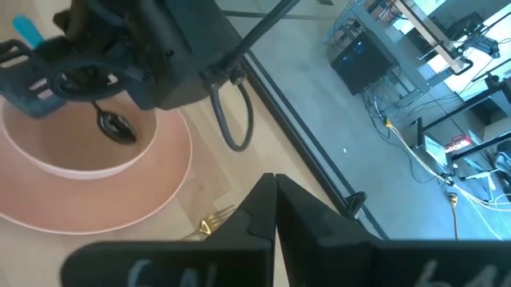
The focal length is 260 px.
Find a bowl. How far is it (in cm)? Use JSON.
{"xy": [61, 140], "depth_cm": 34.0}
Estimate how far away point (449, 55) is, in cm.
215.9
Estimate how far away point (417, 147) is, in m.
2.543
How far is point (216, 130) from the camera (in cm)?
49.2
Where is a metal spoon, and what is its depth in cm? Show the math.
Pixel: (114, 126)
Endpoints: (106, 135), (117, 115)
Apparent size = √((117 - 106)² + (135 - 115)²) = 23 px
Real size ≈ 3.1 cm
Distance = focal length × real size / apparent size = 260 × 3.1 / 23 = 35.0 cm
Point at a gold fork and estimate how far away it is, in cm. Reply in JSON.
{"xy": [211, 222], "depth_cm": 39.9}
